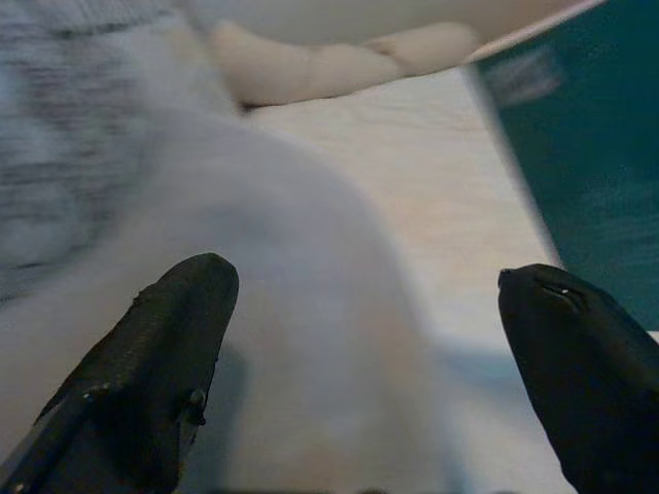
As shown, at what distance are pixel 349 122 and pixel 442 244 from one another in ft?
1.576

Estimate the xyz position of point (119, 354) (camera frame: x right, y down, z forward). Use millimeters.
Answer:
(-32, 16, 63)

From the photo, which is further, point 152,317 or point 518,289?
point 518,289

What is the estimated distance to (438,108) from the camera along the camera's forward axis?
2.954ft

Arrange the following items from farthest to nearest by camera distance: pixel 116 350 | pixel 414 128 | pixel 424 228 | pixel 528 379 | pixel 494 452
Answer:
pixel 414 128
pixel 424 228
pixel 494 452
pixel 528 379
pixel 116 350

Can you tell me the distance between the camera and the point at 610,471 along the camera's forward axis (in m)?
0.066

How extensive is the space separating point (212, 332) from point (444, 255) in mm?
417

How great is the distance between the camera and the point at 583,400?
0.071m

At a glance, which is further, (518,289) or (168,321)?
(518,289)

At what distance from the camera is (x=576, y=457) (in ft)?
0.239

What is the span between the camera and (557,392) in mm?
78

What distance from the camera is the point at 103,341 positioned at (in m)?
0.068

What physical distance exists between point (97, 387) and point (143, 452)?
1.3cm

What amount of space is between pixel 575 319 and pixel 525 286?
0.64 inches

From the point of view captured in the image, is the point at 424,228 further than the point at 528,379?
Yes

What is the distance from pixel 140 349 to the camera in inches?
2.52

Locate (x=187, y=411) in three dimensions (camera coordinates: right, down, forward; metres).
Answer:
(-0.025, 0.029, 0.074)

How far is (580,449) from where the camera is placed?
0.235ft

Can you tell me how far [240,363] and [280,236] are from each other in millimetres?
63

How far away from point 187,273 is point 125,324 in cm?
1.9

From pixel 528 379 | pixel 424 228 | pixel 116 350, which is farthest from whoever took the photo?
pixel 424 228

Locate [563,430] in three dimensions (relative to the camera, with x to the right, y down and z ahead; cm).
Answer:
(4.2, 3.4, 7.6)

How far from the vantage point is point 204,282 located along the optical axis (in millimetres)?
87
